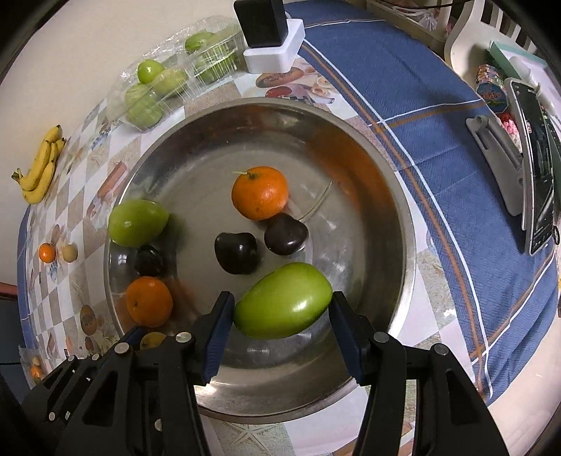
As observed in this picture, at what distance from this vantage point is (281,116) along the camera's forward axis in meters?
0.141

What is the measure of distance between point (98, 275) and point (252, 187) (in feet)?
0.703

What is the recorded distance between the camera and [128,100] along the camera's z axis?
0.594 ft

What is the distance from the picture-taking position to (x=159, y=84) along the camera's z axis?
0.168 meters

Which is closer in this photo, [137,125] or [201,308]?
[201,308]

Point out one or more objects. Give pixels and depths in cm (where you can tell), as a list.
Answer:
- phone (535,168)
- oblong green fruit (283,301): 10.1 cm

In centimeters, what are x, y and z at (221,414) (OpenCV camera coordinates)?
(-3.8, 11.3, 10.3)

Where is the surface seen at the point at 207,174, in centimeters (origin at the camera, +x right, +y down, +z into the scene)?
(-6.1, -5.6, 16.9)

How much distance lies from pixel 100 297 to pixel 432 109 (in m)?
0.410

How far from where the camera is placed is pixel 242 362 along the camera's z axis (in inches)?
5.47

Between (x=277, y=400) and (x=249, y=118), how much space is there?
0.203 m

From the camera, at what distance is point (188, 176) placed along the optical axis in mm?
171

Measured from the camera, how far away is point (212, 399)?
11.4 centimetres

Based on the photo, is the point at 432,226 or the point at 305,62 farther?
the point at 305,62

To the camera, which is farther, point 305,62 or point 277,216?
point 305,62

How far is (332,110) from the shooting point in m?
0.161

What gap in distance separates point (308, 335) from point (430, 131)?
7.95 inches

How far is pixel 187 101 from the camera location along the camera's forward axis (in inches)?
7.81
